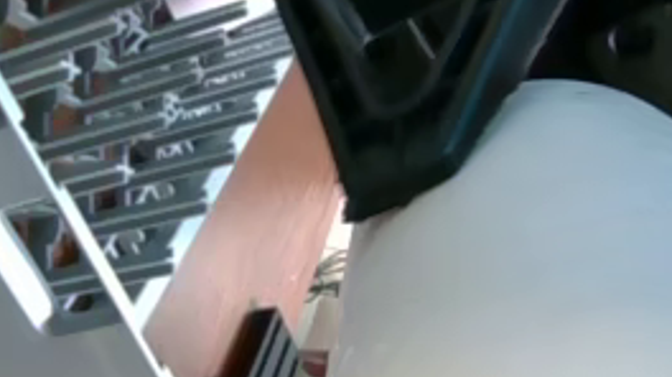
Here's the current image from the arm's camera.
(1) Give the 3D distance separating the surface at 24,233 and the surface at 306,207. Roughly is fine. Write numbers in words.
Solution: Five hundred three millimetres
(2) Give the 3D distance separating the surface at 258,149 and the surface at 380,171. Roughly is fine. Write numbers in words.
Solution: Six hundred forty-nine millimetres
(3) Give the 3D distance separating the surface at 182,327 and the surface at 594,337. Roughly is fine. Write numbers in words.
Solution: Five hundred twenty-three millimetres
